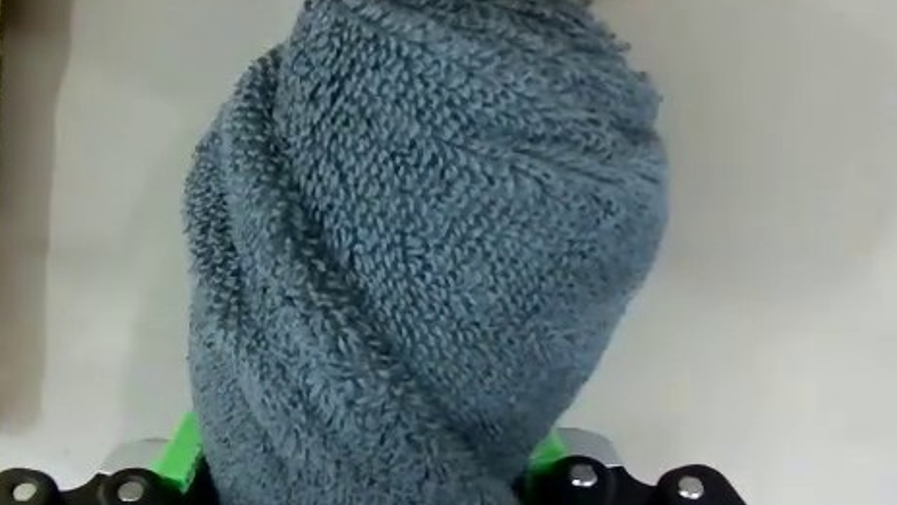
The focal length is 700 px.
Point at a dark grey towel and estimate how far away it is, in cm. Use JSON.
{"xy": [420, 293], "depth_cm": 9.1}
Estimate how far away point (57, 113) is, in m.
0.174
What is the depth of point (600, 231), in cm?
8.9
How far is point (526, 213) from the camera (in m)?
0.087
